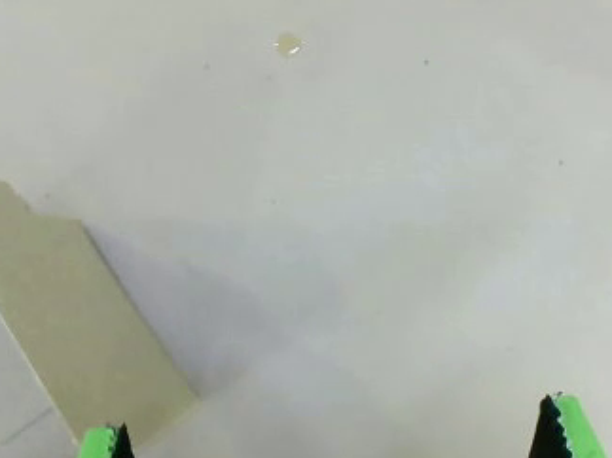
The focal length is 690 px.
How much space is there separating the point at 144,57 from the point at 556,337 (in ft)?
0.603

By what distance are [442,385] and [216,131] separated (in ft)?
0.398

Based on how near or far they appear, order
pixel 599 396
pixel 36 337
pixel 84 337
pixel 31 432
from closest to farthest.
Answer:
pixel 36 337 < pixel 84 337 < pixel 599 396 < pixel 31 432

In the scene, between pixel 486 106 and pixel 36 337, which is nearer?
pixel 36 337

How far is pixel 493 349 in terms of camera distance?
0.751ft

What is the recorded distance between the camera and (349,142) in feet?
0.794

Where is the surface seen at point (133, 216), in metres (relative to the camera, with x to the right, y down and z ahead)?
(-0.064, -0.005, 0.249)

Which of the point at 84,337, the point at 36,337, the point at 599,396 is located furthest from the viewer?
the point at 599,396

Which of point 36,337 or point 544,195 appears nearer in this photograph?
point 36,337

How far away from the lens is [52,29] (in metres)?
0.262

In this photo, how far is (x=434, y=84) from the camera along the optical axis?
24.0cm

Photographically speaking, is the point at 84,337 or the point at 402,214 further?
the point at 402,214

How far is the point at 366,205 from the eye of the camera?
0.239 metres

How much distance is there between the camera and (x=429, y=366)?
23.1cm

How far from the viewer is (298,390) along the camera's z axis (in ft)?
0.774

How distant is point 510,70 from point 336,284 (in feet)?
0.327

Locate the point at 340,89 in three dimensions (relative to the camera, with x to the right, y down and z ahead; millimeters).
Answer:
(12, -50, 244)

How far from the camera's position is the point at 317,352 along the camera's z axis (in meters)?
0.236

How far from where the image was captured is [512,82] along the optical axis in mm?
237

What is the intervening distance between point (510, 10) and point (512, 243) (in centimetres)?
8.7

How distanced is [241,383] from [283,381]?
0.049 feet

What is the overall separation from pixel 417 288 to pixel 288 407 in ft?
0.201

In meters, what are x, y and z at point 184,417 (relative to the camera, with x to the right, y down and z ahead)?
(-0.044, 0.068, 0.240)
